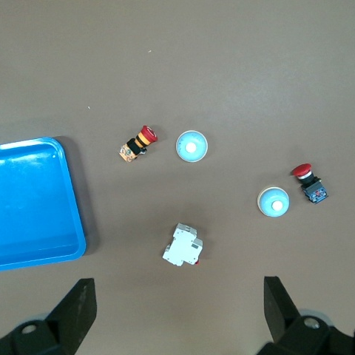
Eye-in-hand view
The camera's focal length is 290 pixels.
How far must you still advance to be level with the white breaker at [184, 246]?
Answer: ~41.6 cm
